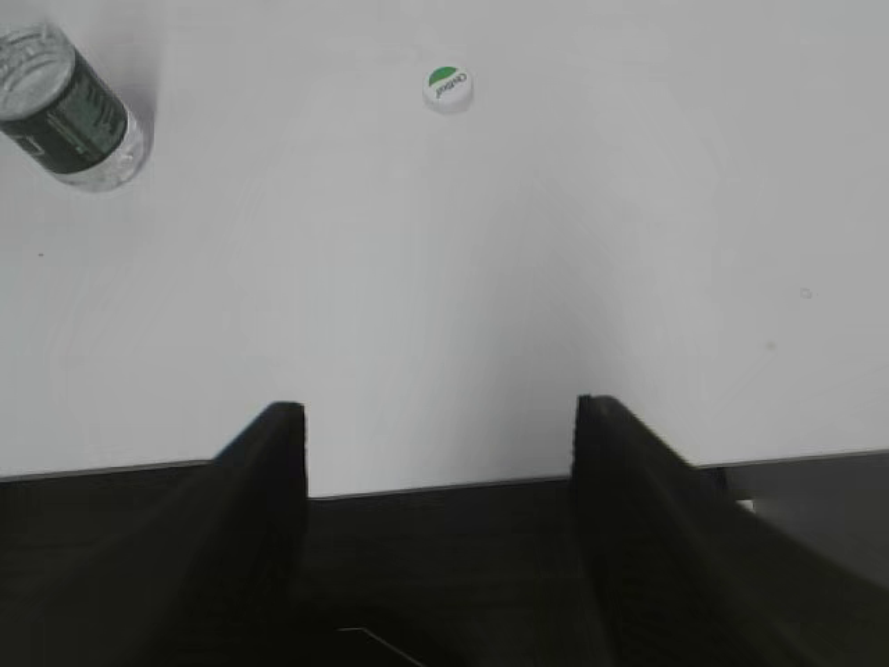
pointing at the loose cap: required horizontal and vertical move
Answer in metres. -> right: 0.011 and up: 0.021
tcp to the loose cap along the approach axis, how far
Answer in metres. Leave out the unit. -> 0.342
